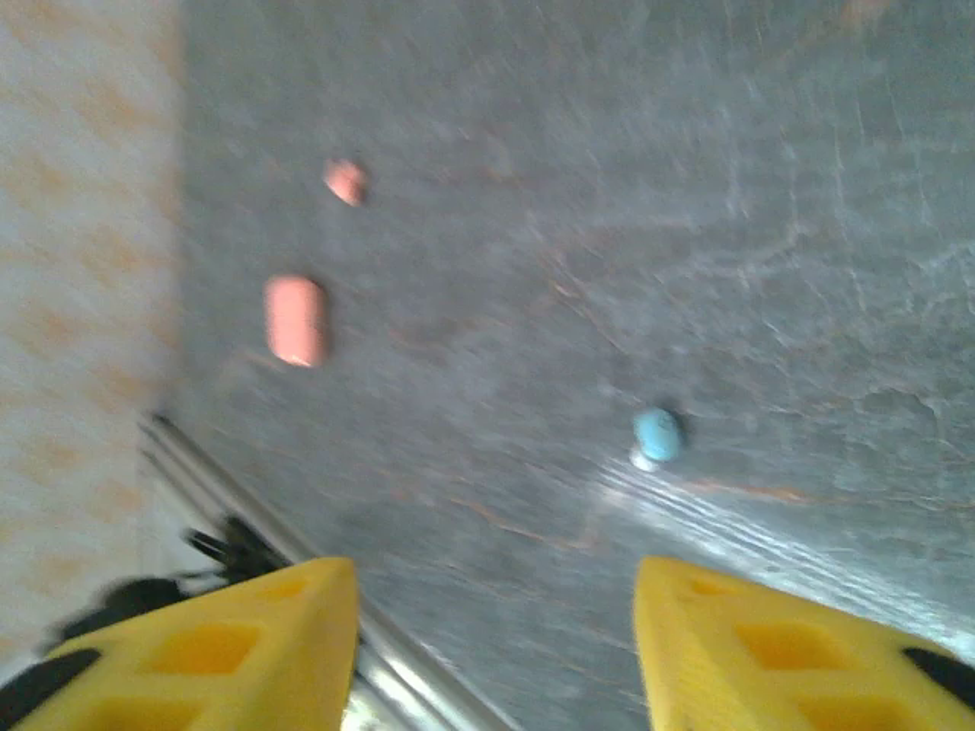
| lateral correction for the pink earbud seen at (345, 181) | left |
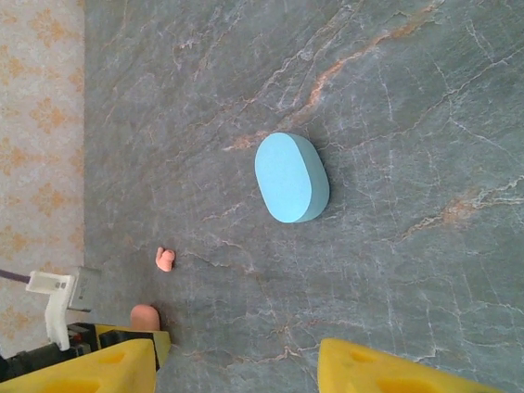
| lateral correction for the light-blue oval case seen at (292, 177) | right |
